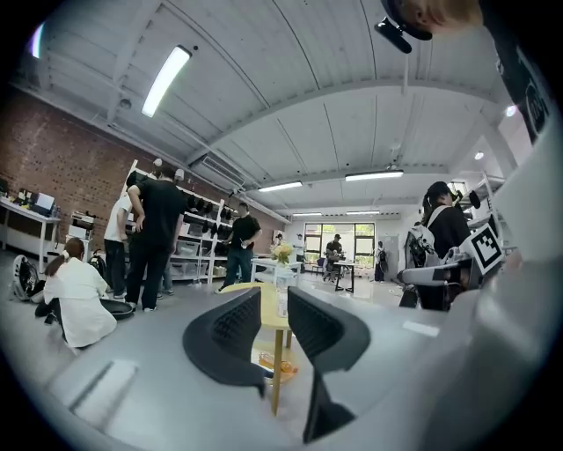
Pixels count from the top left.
- Depth-wise, which is further back, the point at (231, 150) or the point at (378, 282)?
= point at (378, 282)
- i need the depth for the table located at (266, 306)
I need it in meters.
= 0.53
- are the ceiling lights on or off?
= switched on
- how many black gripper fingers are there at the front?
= two
- Would the point at (277, 166) be more than 2 metres from the camera in this shot? Answer yes or no.
= yes
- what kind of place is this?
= it's a big indoor workshop or lab with a brick wall, shelves and people around.
- Estimate the camera's range to the point at (203, 165). I need it in meters.
= 2.59
